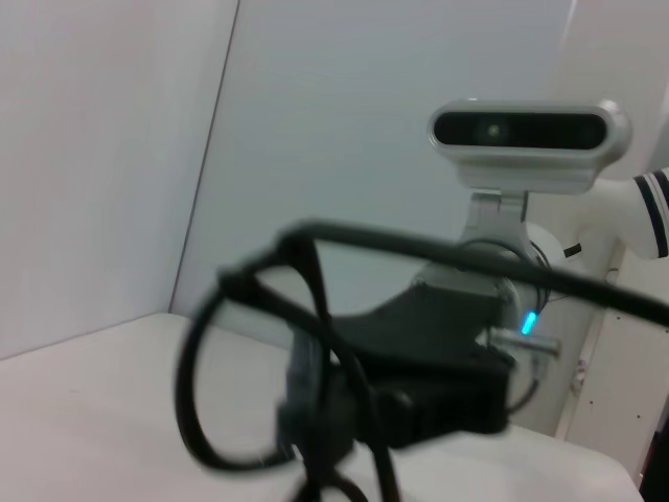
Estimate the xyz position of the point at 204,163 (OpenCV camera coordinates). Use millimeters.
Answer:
(-160, -117, 827)

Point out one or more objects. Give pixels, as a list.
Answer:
- glasses [315,303]

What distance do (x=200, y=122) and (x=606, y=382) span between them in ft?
4.599

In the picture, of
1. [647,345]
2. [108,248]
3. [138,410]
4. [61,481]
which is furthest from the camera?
[647,345]

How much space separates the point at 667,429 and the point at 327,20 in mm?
869

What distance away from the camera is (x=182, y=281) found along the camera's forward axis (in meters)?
0.850

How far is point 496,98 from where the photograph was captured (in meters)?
0.736

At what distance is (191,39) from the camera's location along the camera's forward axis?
2.348 feet

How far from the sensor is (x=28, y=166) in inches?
20.46

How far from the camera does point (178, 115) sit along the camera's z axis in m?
0.731

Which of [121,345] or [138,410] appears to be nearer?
[138,410]

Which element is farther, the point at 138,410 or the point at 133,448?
the point at 138,410

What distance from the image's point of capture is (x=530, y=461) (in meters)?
0.658

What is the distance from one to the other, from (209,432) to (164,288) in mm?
332

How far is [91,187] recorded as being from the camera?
610mm

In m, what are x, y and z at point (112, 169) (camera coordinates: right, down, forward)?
(-0.213, -0.083, 0.635)

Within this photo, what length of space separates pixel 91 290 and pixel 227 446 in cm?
24.6

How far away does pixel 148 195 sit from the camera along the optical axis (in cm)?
71.9
